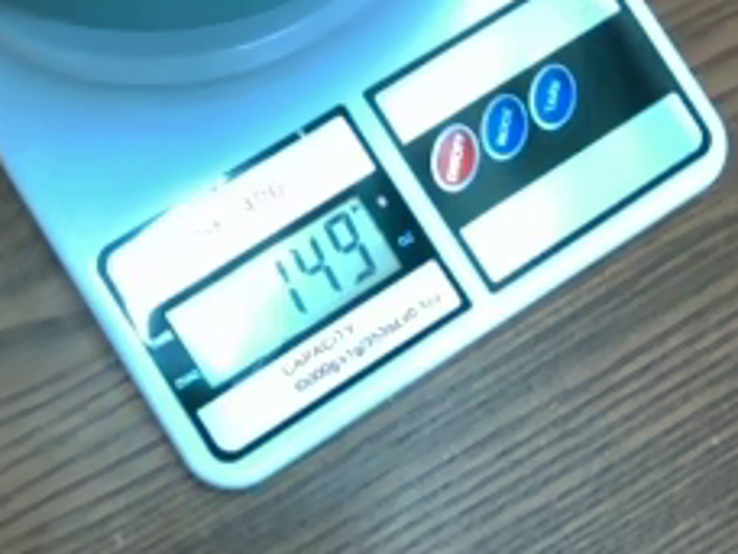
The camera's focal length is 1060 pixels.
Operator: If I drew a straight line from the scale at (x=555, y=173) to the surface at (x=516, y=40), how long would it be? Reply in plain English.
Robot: From the scale at (x=555, y=173) to the surface at (x=516, y=40) it is 3.3 centimeters.
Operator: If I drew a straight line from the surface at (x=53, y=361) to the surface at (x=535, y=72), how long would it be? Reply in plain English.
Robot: From the surface at (x=53, y=361) to the surface at (x=535, y=72) it is 13.4 centimeters.
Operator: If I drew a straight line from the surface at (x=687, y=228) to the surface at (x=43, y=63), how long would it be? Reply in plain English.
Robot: From the surface at (x=687, y=228) to the surface at (x=43, y=63) it is 16.2 centimeters.
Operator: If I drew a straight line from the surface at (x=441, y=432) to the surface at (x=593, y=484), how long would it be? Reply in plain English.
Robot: From the surface at (x=441, y=432) to the surface at (x=593, y=484) it is 3.8 centimeters.
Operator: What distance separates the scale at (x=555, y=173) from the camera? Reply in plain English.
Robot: The range from the camera to the scale at (x=555, y=173) is 25.2 centimeters.
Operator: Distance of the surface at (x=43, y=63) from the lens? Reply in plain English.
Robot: The photo places the surface at (x=43, y=63) at a depth of 23.1 centimeters.
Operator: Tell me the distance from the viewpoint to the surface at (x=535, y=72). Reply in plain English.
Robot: From where the picture was taken, the surface at (x=535, y=72) is about 25.4 centimeters away.
